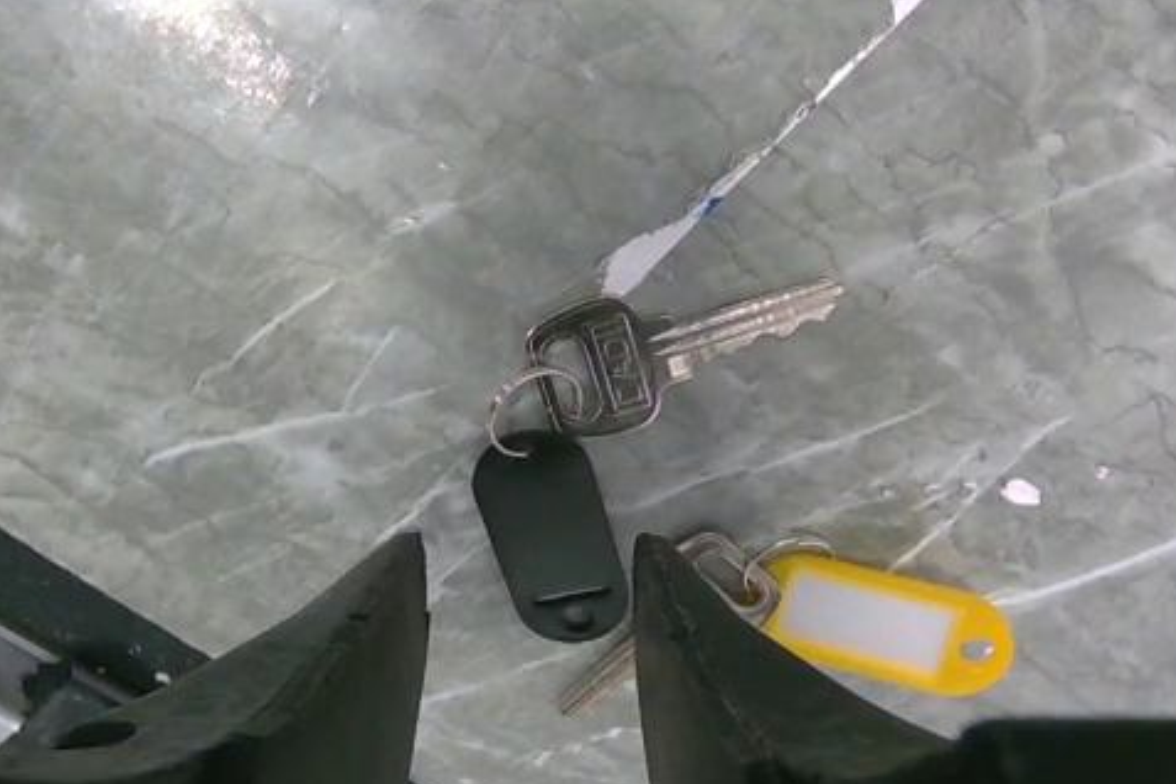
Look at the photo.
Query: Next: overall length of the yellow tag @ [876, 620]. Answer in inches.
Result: approx. 1.8 in
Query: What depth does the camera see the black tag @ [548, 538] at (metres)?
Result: approx. 0.179 m
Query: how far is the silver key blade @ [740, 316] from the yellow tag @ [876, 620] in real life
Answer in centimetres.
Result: approx. 6.6 cm
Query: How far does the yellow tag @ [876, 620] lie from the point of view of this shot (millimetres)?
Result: approx. 184 mm
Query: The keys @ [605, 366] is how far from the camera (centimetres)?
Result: approx. 16.7 cm
